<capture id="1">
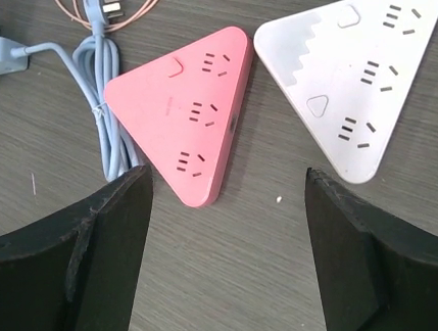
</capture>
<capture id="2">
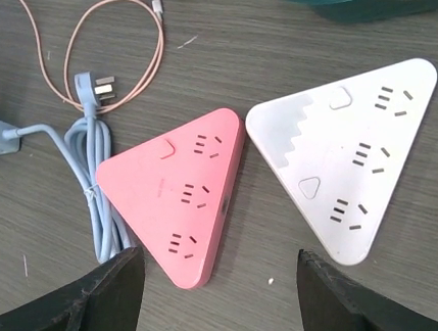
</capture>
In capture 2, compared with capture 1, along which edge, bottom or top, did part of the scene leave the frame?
bottom
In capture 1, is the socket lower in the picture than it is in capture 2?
no
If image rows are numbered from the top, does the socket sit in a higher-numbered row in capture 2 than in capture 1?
yes
